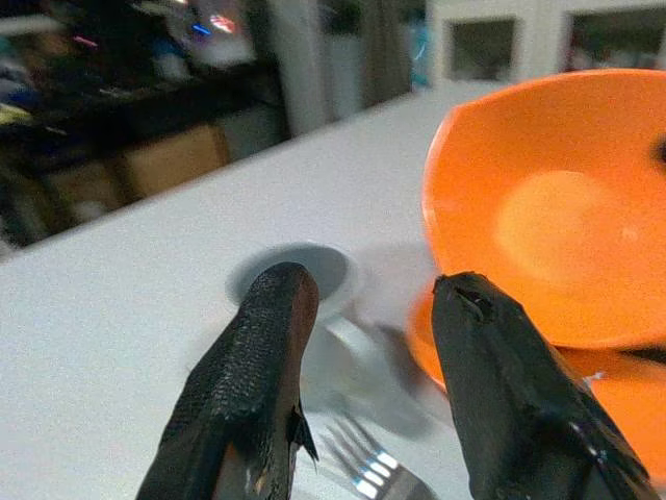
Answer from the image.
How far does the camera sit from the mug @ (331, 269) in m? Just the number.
0.278
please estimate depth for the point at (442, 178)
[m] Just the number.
0.300
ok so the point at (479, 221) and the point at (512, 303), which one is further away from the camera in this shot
point at (479, 221)
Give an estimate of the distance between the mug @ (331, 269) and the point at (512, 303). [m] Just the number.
0.205
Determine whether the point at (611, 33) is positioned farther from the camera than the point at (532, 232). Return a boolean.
true
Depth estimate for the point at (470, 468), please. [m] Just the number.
0.078
